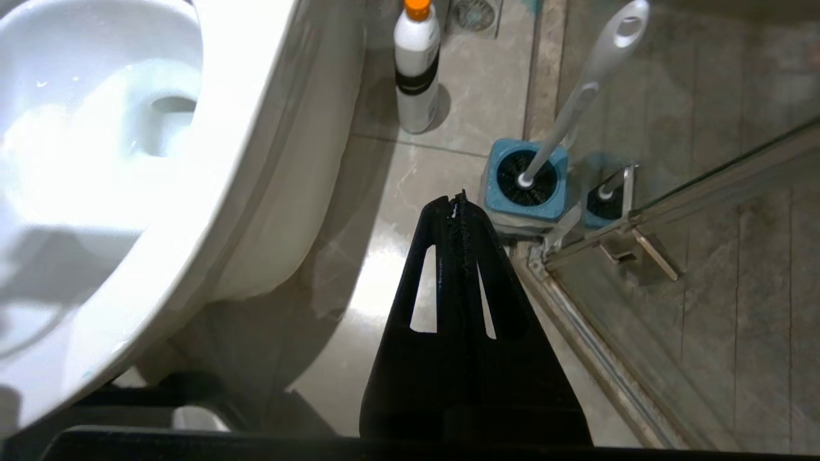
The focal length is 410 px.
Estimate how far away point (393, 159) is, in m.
0.72
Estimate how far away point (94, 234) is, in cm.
43.4
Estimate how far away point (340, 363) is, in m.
0.65
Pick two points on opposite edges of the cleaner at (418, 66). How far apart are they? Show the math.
Real size ≈ 6.0 cm
Edges: (395, 66), (437, 66)
Apparent size = 437 - 395 = 42 px
